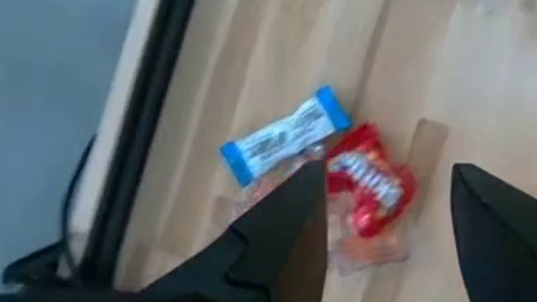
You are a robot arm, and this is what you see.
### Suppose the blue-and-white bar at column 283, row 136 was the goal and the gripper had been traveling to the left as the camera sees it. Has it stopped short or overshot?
stopped short

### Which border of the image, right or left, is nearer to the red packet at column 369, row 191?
right

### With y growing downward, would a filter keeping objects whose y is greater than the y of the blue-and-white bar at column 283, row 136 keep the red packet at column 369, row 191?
yes

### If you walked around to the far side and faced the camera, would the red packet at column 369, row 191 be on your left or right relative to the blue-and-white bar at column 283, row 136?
left

